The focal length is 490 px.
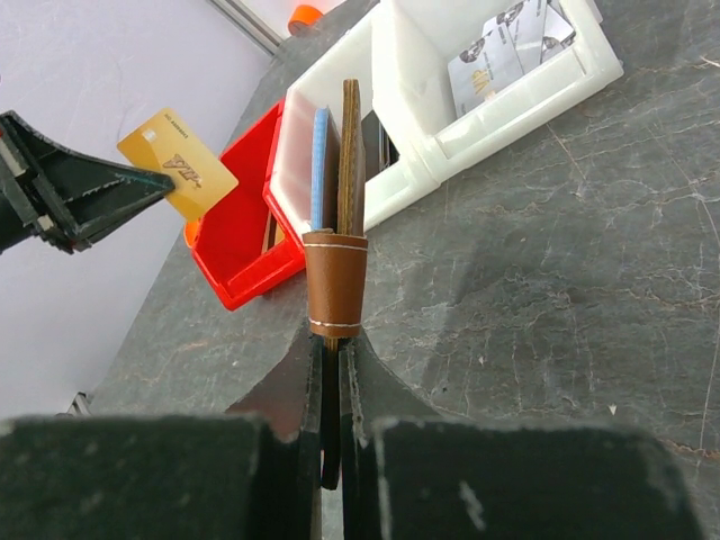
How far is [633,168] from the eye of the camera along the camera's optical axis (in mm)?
261

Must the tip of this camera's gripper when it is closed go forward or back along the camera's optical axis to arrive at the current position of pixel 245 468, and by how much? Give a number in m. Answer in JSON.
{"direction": "back", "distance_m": 0.116}

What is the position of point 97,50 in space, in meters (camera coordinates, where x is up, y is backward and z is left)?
(0.353, -0.756, 0.421)

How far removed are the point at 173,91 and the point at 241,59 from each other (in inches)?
5.99

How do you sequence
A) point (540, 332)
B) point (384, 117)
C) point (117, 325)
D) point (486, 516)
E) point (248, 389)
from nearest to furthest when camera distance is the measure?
point (486, 516)
point (540, 332)
point (384, 117)
point (248, 389)
point (117, 325)

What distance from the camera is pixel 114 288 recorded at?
79.4cm

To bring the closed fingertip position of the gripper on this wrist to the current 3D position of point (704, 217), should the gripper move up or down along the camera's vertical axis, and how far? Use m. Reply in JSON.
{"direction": "up", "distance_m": 0.041}

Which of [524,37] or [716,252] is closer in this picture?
[716,252]

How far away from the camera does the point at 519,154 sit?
32.4cm

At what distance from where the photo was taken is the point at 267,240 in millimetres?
510

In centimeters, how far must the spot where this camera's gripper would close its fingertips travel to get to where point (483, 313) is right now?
15.7

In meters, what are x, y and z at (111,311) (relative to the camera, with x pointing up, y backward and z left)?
(-0.069, -0.795, 0.417)

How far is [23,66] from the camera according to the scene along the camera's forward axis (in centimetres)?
69.6

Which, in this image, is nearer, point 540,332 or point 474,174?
point 540,332

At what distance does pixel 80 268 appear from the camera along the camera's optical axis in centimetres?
76.1

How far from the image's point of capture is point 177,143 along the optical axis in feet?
1.28

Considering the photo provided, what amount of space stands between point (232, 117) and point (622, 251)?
0.81 m

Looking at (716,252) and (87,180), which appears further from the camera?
(87,180)

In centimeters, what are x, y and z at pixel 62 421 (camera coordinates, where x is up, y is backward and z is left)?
(-1.1, -3.4, 2.1)

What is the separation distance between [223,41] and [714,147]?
2.807 ft

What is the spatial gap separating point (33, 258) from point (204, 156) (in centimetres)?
50.1

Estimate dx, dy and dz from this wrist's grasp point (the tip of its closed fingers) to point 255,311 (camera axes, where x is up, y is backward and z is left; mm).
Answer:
(-23, -329, 95)

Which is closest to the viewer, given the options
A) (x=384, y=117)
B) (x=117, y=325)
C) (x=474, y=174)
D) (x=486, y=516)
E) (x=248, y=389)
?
(x=486, y=516)

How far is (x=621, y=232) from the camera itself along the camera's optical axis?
24.9cm

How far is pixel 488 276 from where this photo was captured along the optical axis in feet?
0.97

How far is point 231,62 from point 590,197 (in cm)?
80.6
